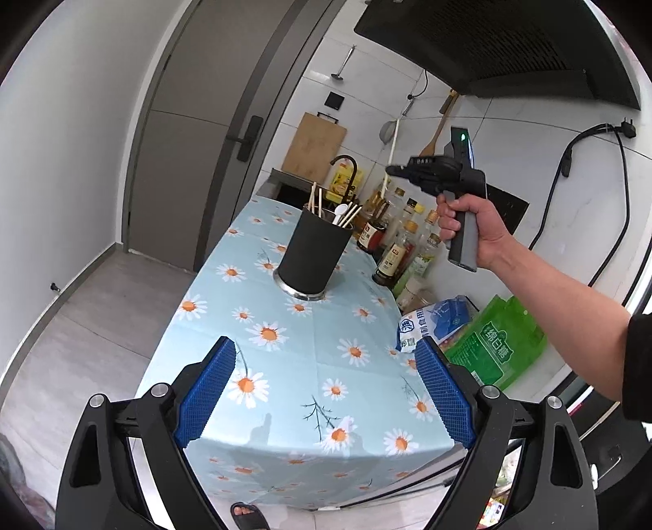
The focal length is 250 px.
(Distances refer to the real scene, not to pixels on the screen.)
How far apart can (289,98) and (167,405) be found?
149.7 centimetres

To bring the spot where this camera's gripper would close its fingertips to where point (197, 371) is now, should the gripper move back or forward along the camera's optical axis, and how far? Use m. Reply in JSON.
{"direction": "back", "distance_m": 0.047}

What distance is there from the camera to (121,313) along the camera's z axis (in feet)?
3.63

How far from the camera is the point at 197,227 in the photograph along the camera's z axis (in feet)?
4.93

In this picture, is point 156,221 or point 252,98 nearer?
point 252,98

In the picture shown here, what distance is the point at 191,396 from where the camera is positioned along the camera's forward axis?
7.1cm

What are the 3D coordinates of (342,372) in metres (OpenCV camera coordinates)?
(0.023, 0.159, 0.379)

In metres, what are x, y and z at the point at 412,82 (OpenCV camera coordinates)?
(0.505, -1.127, 1.113)

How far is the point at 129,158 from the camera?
115.4 centimetres

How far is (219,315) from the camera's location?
0.37 metres

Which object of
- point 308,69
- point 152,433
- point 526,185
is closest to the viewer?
point 152,433

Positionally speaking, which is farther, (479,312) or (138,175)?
(138,175)

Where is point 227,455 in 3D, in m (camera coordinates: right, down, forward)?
(-0.121, 0.221, 0.228)

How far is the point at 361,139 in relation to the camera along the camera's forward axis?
1300 millimetres

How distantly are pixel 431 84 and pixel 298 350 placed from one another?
1.34 m

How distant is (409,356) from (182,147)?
5.236 feet

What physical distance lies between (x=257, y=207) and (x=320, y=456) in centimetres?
77.2

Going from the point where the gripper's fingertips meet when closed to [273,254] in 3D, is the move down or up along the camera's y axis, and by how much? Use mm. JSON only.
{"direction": "up", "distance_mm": 80}

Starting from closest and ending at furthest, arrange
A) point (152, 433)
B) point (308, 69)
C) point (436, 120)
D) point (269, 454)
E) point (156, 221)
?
point (152, 433), point (269, 454), point (436, 120), point (308, 69), point (156, 221)

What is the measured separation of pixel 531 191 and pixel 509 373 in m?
0.37

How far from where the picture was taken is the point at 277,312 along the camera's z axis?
17.26 inches

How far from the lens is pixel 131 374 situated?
0.88 meters

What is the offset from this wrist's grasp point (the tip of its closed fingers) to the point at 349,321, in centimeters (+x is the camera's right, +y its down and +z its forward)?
(4.5, 6.5, 37.5)

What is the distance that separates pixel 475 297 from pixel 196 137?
1.58m

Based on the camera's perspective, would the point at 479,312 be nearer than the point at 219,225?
Yes

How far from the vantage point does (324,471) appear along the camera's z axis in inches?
10.81

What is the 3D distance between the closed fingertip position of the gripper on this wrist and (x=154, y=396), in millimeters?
89
